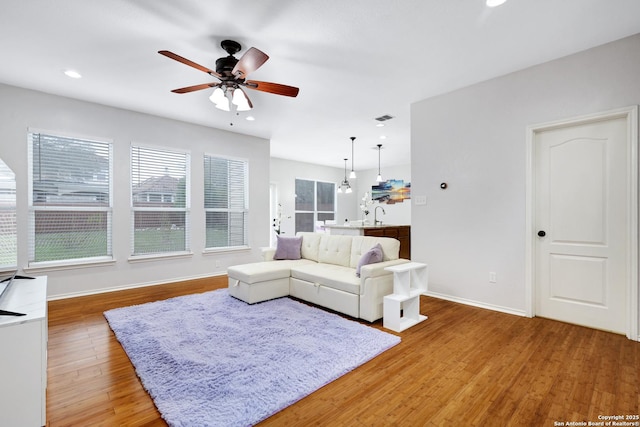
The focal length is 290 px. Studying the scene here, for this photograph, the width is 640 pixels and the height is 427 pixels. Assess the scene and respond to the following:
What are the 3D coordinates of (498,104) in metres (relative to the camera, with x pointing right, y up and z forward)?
(2.10, 1.28, 3.47)

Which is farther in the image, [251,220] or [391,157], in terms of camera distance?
[391,157]

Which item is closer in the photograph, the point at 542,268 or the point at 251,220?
the point at 542,268

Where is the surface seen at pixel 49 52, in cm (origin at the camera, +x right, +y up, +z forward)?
(-265, 158, 289)

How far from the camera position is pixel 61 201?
3.99m

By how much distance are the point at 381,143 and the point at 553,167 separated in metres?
3.71

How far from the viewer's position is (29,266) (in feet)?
12.2

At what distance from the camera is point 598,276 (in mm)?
2914

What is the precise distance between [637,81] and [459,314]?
9.06 feet

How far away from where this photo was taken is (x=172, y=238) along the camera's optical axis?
5.01 meters

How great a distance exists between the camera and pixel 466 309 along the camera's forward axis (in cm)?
354

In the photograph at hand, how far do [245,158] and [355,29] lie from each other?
385 centimetres

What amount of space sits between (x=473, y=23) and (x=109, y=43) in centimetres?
325

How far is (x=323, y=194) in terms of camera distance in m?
9.56

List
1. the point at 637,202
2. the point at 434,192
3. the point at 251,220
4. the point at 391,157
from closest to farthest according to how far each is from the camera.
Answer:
the point at 637,202, the point at 434,192, the point at 251,220, the point at 391,157

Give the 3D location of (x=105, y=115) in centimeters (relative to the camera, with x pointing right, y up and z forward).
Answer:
(-314, 143, 431)

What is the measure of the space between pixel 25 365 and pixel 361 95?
156 inches

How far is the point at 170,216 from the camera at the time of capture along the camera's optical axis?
4.97 m

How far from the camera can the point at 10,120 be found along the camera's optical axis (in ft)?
12.0

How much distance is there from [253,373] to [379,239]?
7.09 feet

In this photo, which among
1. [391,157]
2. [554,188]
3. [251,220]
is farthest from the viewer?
[391,157]

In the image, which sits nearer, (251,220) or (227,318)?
(227,318)

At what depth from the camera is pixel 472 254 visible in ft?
12.1
